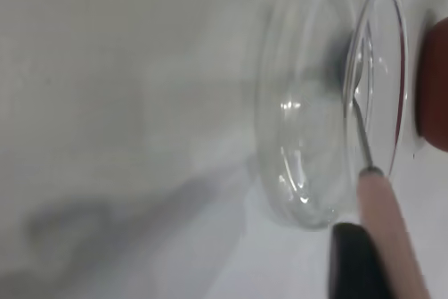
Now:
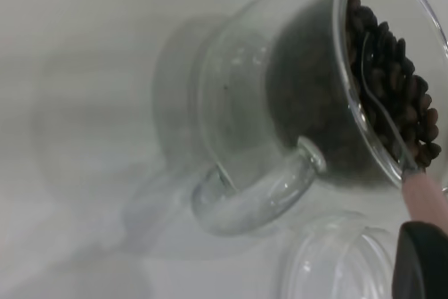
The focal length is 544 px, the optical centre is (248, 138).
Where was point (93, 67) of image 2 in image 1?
out of view
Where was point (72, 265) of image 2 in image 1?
out of view
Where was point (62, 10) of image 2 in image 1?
out of view
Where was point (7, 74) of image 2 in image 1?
out of view
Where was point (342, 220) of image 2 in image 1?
out of view
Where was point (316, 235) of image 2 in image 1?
out of view
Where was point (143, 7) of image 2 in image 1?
out of view
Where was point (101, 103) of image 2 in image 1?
out of view
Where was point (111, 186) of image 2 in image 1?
out of view
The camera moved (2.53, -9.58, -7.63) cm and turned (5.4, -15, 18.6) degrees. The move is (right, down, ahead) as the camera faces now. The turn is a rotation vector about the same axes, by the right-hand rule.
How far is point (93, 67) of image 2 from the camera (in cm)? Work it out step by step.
Same point in image 1: out of view, so can't triangulate
Depth ≈ 19.8 cm
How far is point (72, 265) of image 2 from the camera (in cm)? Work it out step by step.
Same point in image 1: out of view, so can't triangulate
Depth ≈ 17.6 cm
